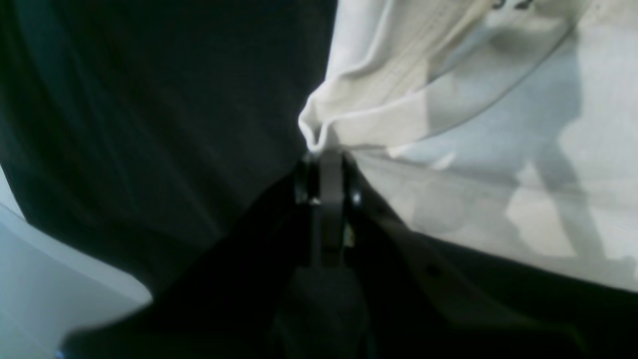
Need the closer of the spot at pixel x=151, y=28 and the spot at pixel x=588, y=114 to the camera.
The spot at pixel x=588, y=114 is closer.

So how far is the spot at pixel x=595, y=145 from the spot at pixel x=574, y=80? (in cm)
About 3.0cm, straight-line.

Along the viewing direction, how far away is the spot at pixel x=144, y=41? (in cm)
17.4cm.

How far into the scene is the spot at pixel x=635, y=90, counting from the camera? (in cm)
It's roughly 10.0cm from the lens.

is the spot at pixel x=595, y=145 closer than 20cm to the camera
yes

